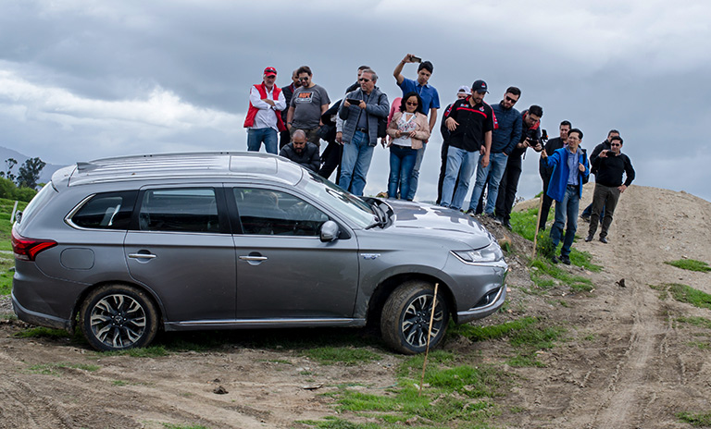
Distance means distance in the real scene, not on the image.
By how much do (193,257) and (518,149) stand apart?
7702 mm

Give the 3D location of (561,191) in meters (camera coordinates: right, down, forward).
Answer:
(3.78, -0.42, 11.52)

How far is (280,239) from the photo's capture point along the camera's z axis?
6.42 metres

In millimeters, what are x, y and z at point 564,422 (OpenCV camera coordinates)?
(1697, 1690, 5105)

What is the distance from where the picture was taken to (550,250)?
12.2m

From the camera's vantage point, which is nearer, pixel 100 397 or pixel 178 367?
pixel 100 397

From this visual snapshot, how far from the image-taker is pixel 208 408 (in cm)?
482

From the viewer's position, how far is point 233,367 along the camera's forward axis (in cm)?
614

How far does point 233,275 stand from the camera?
20.9 ft

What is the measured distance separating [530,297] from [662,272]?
5235 mm

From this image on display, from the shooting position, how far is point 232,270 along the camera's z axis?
20.9ft

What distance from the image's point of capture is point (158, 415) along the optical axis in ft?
14.9

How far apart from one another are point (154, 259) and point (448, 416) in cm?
328

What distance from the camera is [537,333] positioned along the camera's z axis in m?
7.80

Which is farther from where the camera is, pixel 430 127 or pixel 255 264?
pixel 430 127

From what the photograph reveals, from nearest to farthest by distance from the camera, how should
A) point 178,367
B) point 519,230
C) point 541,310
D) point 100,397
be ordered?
point 100,397
point 178,367
point 541,310
point 519,230

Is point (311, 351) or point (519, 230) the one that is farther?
point (519, 230)

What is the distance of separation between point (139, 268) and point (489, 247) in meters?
3.75

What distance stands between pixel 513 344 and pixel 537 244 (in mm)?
5338

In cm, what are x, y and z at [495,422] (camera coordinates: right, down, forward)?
(113, 168, 507)

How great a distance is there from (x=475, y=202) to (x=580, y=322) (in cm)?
398

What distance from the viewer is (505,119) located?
37.7 feet

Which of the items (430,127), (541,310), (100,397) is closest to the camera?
(100,397)
